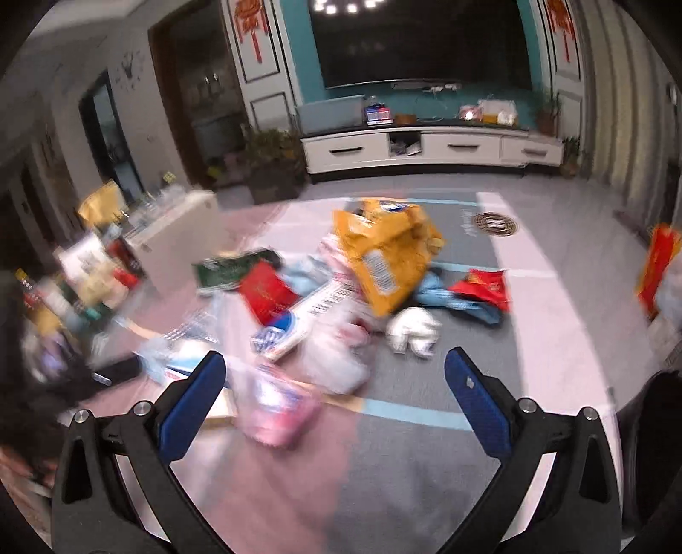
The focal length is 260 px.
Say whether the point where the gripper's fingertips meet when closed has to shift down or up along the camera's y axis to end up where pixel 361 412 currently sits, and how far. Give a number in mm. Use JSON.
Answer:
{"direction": "down", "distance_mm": 84}

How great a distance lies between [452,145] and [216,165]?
285.8 cm

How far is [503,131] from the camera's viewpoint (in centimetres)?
138.2

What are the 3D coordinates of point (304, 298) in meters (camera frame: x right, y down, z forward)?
(-0.040, 0.026, 0.318)

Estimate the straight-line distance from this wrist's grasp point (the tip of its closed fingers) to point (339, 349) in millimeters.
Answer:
79

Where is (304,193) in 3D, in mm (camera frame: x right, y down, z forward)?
(-236, -598, 1814)

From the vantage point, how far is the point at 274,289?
30.5 centimetres

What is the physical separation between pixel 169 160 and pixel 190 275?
8.919 feet

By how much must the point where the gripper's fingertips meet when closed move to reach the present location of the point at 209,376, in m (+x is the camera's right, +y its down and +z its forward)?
(-0.054, 0.004, -0.036)

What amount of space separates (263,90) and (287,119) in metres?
0.357

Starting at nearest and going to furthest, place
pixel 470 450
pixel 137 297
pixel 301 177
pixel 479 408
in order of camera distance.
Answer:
1. pixel 479 408
2. pixel 470 450
3. pixel 137 297
4. pixel 301 177

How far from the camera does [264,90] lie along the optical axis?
171.7 cm

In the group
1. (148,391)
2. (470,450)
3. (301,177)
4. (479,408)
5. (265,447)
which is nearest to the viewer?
(479,408)

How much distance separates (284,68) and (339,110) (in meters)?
0.652

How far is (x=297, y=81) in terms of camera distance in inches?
65.05

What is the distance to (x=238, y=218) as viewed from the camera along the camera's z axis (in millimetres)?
589

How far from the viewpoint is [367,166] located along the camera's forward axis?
5.782 feet

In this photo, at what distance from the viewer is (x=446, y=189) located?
1505 millimetres

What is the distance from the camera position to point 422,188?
61.53 inches

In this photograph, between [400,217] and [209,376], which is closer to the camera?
[209,376]

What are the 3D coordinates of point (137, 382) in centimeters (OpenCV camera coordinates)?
(-27.4, 14.4, 26.0)

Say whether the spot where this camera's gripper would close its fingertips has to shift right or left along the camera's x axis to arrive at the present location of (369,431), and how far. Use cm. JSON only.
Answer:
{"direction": "right", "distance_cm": 2.6}

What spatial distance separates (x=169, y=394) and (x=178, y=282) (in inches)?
16.39

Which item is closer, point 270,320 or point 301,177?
point 270,320

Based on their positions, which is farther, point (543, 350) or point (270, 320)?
point (270, 320)

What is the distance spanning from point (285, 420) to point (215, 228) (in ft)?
1.273

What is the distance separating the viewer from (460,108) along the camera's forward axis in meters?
1.565
